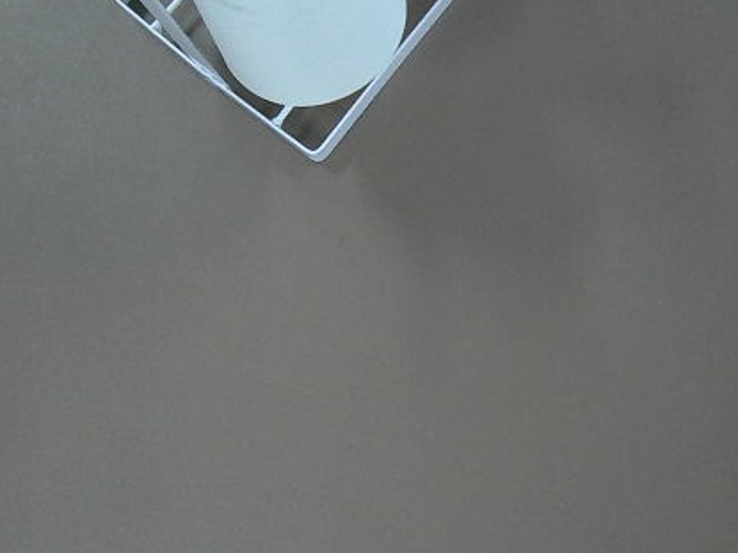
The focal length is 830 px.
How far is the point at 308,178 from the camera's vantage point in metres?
0.408

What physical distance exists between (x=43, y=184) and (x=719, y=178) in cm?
33.0

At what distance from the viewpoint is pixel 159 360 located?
405 millimetres

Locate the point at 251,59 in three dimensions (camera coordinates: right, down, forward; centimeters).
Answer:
(-4.2, -7.8, 30.2)

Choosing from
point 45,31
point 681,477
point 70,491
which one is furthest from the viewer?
point 45,31

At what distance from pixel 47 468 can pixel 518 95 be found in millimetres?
289

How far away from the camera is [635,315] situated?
0.381m

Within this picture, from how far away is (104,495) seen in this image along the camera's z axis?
1.311 feet

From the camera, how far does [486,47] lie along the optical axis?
0.406 meters

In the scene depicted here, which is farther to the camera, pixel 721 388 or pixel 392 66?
pixel 392 66

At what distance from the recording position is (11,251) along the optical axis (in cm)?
42.1

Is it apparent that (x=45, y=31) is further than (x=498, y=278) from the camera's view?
Yes

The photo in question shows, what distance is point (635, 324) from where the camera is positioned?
1.248ft

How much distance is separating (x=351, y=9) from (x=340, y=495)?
0.217 metres

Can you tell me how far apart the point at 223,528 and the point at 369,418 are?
0.278ft

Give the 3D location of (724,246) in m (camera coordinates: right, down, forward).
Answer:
(0.168, -0.014, 0.380)

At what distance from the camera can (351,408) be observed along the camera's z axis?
0.391 meters

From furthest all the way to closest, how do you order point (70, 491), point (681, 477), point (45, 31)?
1. point (45, 31)
2. point (70, 491)
3. point (681, 477)

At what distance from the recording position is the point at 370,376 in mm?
392

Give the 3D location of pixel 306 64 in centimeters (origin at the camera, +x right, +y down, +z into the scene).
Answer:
(-2.2, -7.6, 30.1)

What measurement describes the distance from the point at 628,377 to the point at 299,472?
160 mm

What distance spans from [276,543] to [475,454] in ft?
0.332

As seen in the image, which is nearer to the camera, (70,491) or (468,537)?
(468,537)
